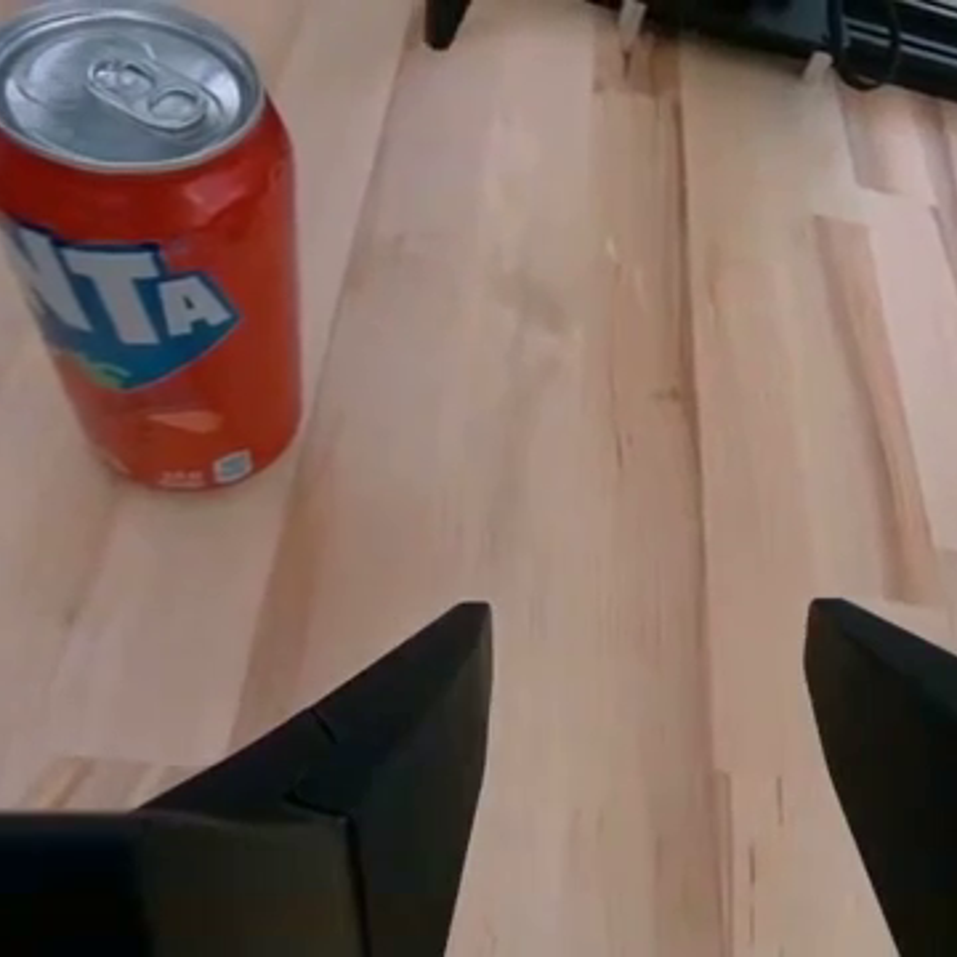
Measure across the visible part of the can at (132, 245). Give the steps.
Actual size ≈ 6.5 cm
Endpoints: (24, 292), (293, 177)
Size in the image = √((293 − 24)² + (292 − 177)²) = 293 px
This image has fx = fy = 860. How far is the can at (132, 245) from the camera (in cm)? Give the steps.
Depth = focal length × actual size / size in the image = 860 × 6.5 / 293 = 19.1 cm
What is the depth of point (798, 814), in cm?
26.0
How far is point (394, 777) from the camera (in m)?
0.067
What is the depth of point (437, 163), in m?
0.369
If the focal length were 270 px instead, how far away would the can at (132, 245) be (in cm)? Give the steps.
Depth = focal length × actual size / size in the image = 270 × 6.5 / 293 = 6.0 cm
